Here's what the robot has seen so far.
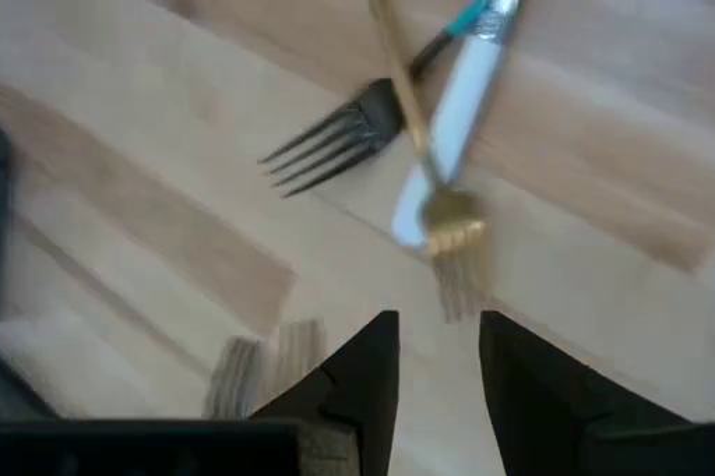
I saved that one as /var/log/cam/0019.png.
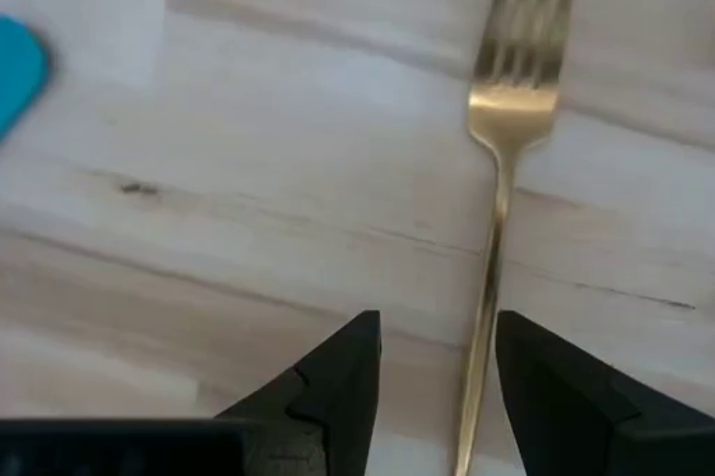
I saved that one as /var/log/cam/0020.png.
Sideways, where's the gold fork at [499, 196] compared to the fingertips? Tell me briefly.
Best guess: 0.019 metres right.

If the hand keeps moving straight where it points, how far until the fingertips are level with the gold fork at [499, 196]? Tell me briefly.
0.036 metres forward.

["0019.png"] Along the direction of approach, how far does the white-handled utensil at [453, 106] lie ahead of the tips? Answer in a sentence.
It's 0.083 metres.

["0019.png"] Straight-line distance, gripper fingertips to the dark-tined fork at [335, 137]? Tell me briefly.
0.124 metres away.

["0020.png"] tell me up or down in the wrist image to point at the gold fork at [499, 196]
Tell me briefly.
Looks like up.

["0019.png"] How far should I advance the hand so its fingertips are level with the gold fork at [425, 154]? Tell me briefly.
Estimated 0.087 metres.

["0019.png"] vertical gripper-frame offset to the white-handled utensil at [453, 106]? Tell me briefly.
Just 0.047 metres up.

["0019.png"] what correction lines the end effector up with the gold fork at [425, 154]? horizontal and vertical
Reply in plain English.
Needs 0.001 metres left and 0.029 metres up to point at the gold fork at [425, 154].

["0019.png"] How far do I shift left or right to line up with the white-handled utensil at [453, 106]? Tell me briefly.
0.009 metres right, approximately.

